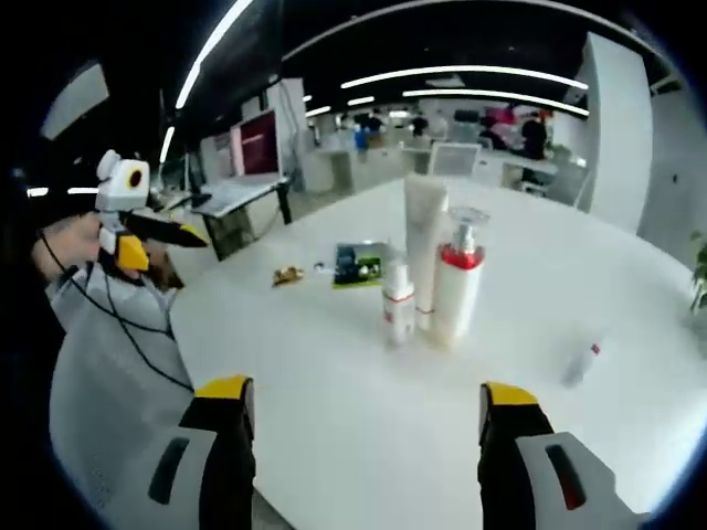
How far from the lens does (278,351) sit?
293mm

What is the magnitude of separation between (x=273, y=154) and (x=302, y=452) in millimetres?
746

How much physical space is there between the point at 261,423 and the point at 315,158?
12.622 feet

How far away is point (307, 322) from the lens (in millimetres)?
335

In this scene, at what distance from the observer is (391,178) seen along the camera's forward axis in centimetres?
260.7

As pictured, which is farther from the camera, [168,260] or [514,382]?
[168,260]

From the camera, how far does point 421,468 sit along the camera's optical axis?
0.519 feet

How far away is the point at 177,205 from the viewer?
1.04 metres

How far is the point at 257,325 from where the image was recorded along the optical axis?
1.113ft

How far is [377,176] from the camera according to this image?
2700 millimetres

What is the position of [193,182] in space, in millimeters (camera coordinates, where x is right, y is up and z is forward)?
(-1054, 573, 1053)

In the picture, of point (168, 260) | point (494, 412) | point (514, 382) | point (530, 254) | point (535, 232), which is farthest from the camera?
point (168, 260)

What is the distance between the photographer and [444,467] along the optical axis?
0.507 ft

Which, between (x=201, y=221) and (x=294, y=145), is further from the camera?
(x=294, y=145)

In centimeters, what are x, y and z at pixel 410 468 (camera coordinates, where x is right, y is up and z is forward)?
(4.0, -17.8, 16.0)

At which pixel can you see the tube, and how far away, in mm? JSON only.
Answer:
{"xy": [423, 237], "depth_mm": 231}

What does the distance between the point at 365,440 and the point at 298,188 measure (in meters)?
4.27

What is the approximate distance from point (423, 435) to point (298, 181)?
424.1 cm

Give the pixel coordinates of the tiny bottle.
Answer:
(582, 362)
